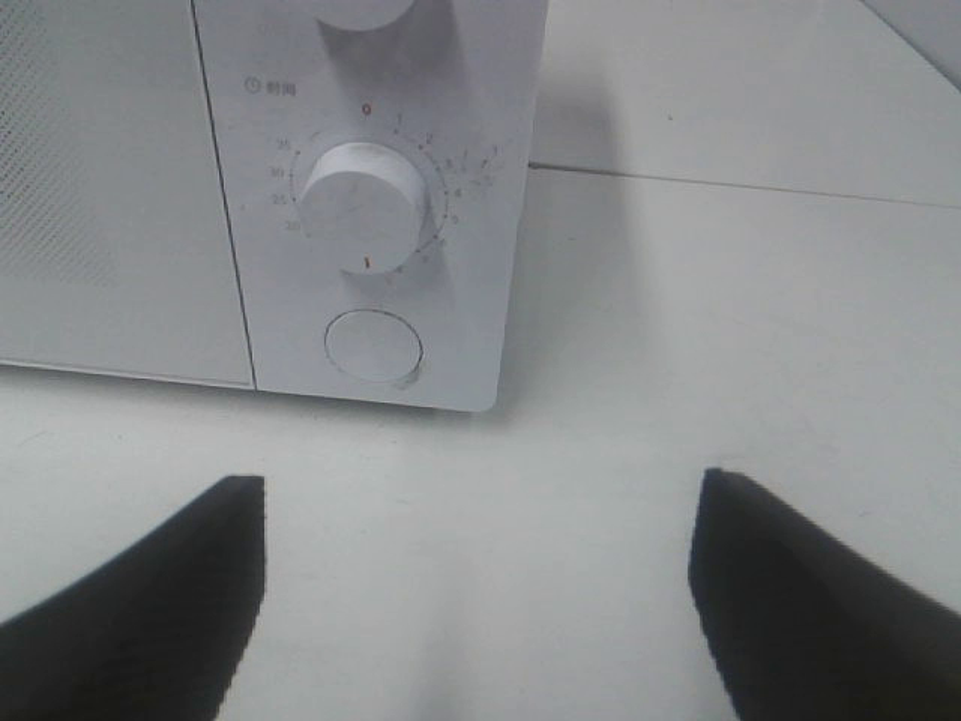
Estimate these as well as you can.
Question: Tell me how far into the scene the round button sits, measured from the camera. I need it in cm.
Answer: 27 centimetres

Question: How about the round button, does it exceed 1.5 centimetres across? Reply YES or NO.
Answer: YES

